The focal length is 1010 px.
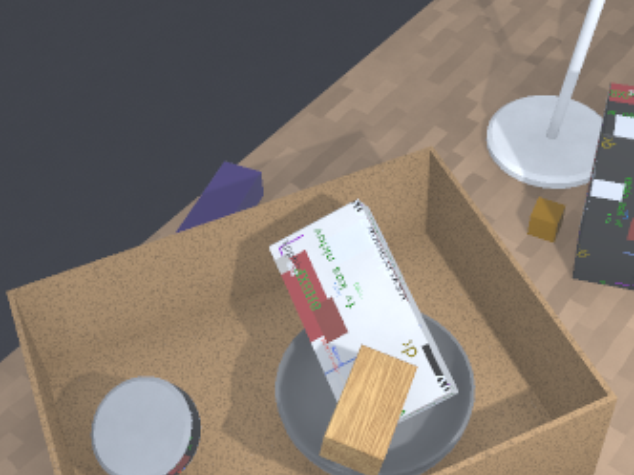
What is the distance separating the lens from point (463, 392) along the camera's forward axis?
2.827 ft

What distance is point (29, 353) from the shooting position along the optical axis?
2.678 feet

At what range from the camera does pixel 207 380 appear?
929 millimetres

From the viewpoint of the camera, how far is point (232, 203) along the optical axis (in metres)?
1.022

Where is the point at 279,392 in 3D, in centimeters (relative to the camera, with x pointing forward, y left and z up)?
(85.0, 3.1, -12.7)

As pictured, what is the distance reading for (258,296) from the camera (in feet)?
3.237

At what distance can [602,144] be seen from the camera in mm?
843

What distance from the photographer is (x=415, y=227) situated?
1.018 metres

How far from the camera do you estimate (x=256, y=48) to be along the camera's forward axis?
8.538 ft

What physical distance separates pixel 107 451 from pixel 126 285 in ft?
0.479

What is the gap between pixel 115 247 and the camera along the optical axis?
2.188 meters

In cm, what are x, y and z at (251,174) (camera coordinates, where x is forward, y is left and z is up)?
(104.6, 6.8, 6.6)

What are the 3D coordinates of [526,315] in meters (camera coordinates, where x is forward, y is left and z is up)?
(0.861, -0.178, -0.066)
